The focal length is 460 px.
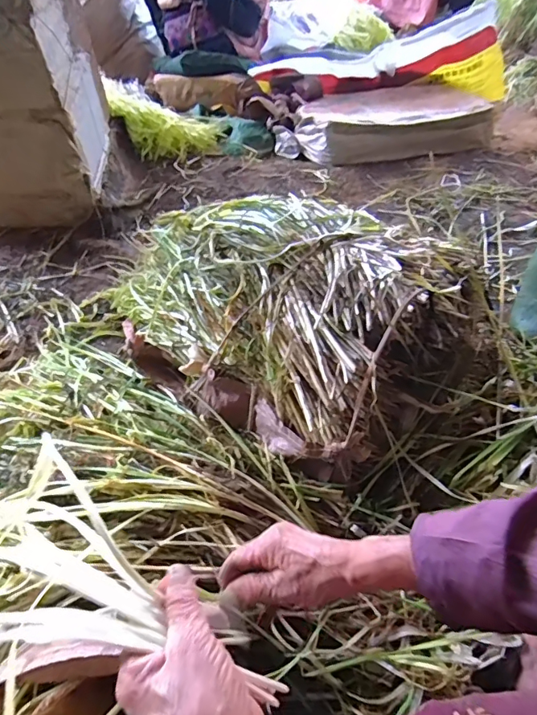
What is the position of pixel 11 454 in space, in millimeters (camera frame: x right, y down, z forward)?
(-400, 150, 724)

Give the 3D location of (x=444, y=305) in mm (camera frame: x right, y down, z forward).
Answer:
(263, -78, 681)

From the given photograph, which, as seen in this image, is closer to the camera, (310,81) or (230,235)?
(230,235)

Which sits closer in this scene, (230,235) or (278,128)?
(230,235)

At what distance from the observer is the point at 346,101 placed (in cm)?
159.3

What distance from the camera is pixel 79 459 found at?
2.176 feet

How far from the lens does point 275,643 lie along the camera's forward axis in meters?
0.571

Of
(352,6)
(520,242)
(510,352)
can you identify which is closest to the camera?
(510,352)

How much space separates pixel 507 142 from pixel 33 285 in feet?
5.389

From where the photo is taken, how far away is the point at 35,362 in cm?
91.0

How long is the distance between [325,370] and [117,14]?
1881 millimetres

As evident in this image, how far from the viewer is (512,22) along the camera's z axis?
6.961 feet

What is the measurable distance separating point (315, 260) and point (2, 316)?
0.719 meters

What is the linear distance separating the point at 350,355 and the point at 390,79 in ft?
4.801

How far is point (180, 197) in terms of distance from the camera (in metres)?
1.407

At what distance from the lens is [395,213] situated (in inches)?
53.62

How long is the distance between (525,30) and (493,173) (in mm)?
1176

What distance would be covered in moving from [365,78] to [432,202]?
2.027 feet

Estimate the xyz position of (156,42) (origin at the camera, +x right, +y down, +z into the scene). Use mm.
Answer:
(-469, -1321, 1929)

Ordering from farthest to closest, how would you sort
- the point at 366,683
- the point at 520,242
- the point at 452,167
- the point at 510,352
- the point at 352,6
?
the point at 352,6, the point at 452,167, the point at 520,242, the point at 510,352, the point at 366,683

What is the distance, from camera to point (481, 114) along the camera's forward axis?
1562 mm

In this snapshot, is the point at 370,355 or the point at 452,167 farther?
the point at 452,167

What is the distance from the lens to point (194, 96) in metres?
1.734
